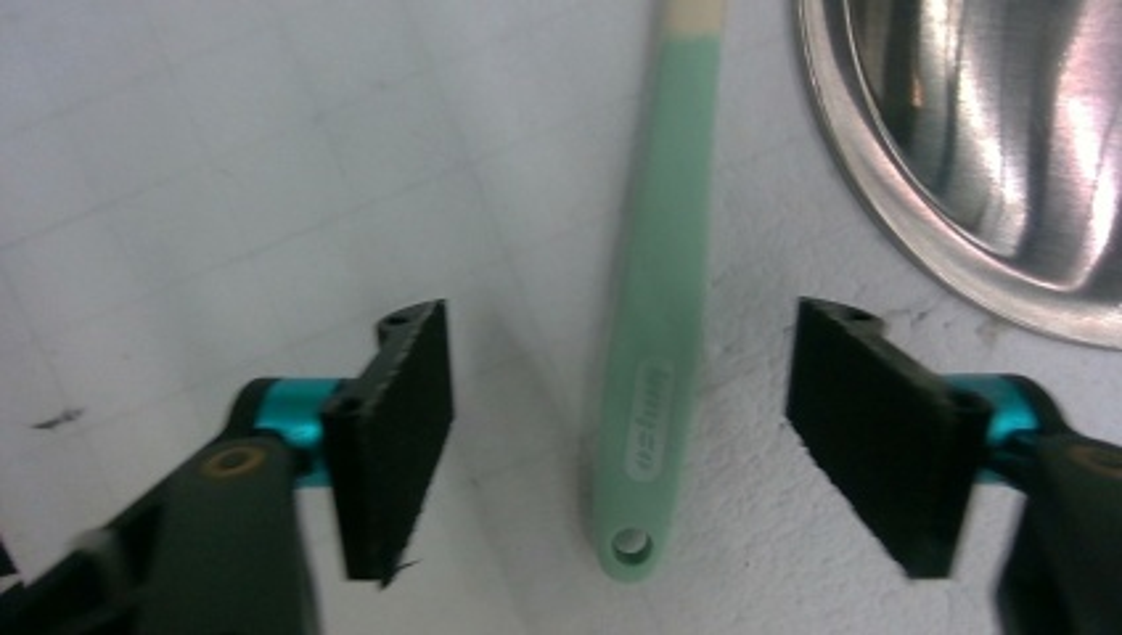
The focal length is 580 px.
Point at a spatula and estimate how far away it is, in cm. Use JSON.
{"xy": [654, 305], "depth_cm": 11.5}
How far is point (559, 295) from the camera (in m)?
0.12
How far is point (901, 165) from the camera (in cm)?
11.0
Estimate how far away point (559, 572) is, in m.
0.12
